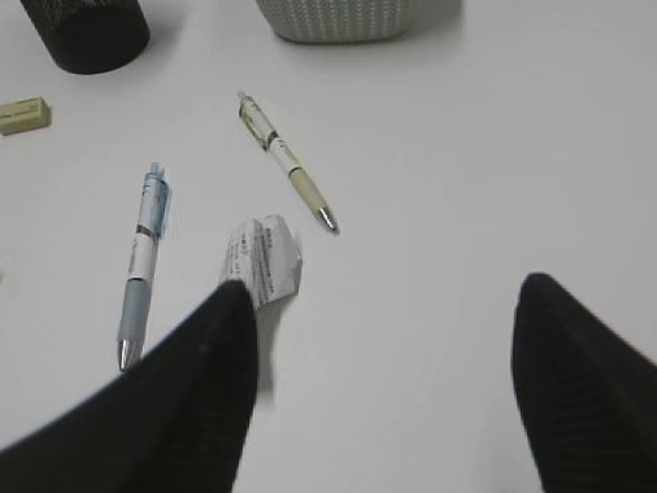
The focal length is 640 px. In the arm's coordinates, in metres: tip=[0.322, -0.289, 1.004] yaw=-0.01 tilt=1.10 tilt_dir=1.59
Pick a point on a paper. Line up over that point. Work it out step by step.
Paper: pixel (262, 249)
Spot straight below the gripper: below the image
Offset right in the image ≈ -0.076 m
Offset up in the image ≈ 0.145 m
Image right, in the arm's axes = (cos(yaw), sin(yaw)) = (cos(-0.01), sin(-0.01)) = (1.000, -0.010)
Image up, in the arm's axes = (-sin(yaw), cos(yaw)) = (0.010, 1.000)
Move = offset right × image right + offset up × image up = -0.076 × (1.000, -0.010) + 0.145 × (0.010, 1.000) = (-0.075, 0.146) m
Target = tip + move = (0.322, -0.289) + (-0.075, 0.146) = (0.247, -0.143) m
Length of the move = √((-0.075)² + 0.146²) = 0.164 m
Lined up to begin with (within 0.02 m)? 0.164 ≥ 0.02, so no
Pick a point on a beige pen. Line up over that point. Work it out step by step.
Beige pen: pixel (253, 118)
Spot straight below the gripper: below the image
Offset right in the image ≈ -0.100 m
Offset up in the image ≈ 0.273 m
Image right, in the arm's axes = (cos(yaw), sin(yaw)) = (cos(-0.01), sin(-0.01)) = (1.000, -0.010)
Image up, in the arm's axes = (-sin(yaw), cos(yaw)) = (0.010, 1.000)
Move = offset right × image right + offset up × image up = -0.100 × (1.000, -0.010) + 0.273 × (0.010, 1.000) = (-0.097, 0.274) m
Target = tip + move = (0.322, -0.289) + (-0.097, 0.274) = (0.225, -0.015) m
Length of the move = √((-0.097)² + 0.274²) = 0.291 m
Lined up to begin with (within 0.02 m)? 0.291 ≥ 0.02, so no
